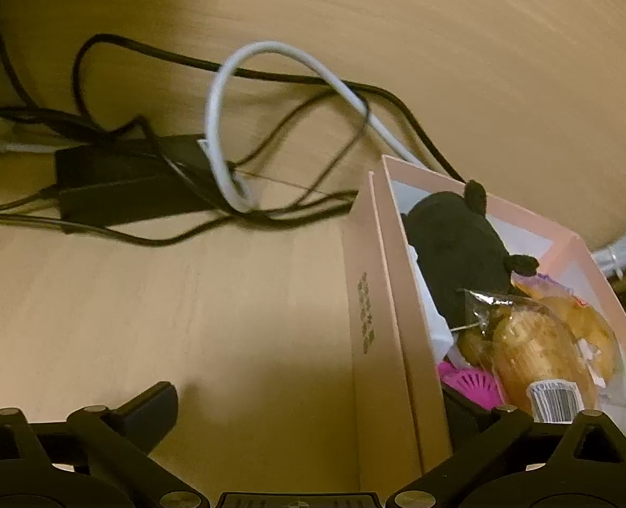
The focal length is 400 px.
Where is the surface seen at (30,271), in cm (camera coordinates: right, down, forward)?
(-15.7, 0.6, 18.2)

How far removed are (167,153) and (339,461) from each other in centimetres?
19.7

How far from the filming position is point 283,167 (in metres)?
0.299

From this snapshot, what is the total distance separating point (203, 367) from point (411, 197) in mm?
168

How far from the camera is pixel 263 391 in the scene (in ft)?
0.588

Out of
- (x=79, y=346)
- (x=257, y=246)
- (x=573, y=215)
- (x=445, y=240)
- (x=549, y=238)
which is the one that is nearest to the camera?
(x=79, y=346)

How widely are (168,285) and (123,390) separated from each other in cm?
6.7

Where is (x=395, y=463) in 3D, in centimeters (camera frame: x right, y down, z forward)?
(3.1, 7.5, 12.9)

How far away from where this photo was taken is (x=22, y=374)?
141mm

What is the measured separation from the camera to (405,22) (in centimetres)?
22.8

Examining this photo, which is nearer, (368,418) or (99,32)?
(368,418)

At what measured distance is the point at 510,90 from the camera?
251 millimetres

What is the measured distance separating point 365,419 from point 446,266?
0.313 feet

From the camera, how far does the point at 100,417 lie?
0.084 m

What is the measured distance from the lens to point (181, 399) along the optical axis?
163mm

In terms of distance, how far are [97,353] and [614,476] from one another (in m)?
0.196

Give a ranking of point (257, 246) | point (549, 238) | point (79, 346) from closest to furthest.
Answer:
point (79, 346)
point (257, 246)
point (549, 238)

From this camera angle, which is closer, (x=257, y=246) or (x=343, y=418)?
(x=343, y=418)

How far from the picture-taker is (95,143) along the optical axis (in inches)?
9.07

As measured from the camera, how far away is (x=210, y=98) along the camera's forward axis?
0.187m

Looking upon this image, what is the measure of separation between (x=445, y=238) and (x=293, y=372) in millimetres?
114

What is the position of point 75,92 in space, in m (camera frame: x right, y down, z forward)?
(-0.179, -0.129, 0.250)
